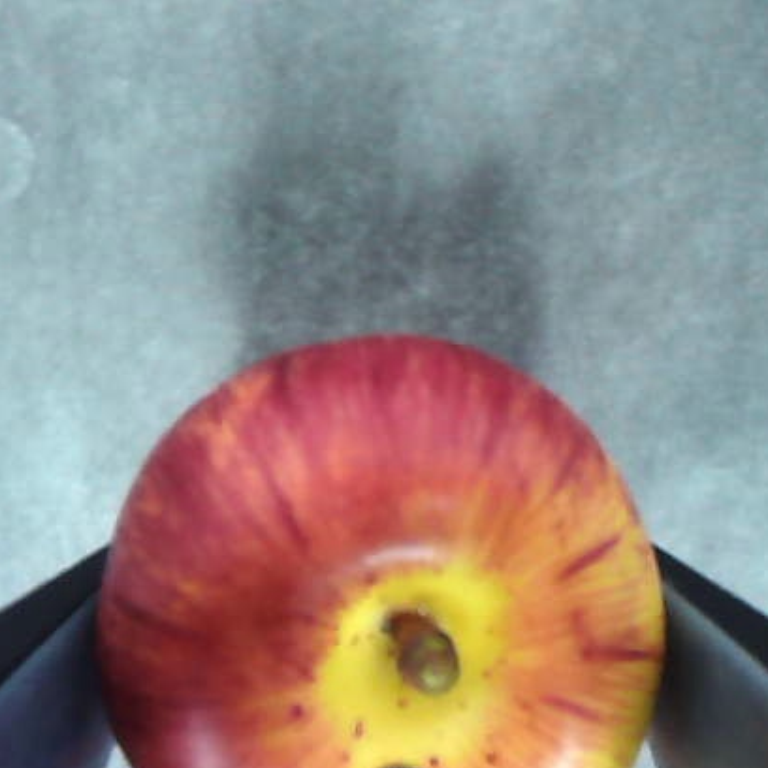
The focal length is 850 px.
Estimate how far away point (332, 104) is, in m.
0.147
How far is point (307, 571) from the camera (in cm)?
8.7
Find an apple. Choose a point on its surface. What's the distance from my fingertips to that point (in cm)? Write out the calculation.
Where the fingertips would meet: pixel (386, 550), depth ~ 13.4 cm
Apple: pixel (383, 563), depth ~ 8.8 cm
Ahead = object depth - fingertip depth = 8.8 - 13.4 = -4.6 cm
Right of the fingertips ~ 0.0 cm
Down from the fingertips ~ -0.8 cm
Total distance = sqrt(ahead**2 + right**2 + down**2) = sqrt((-4.6)**2 + 0.0**2 + (-0.8)**2) = 4.7 cm
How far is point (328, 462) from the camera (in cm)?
8.9
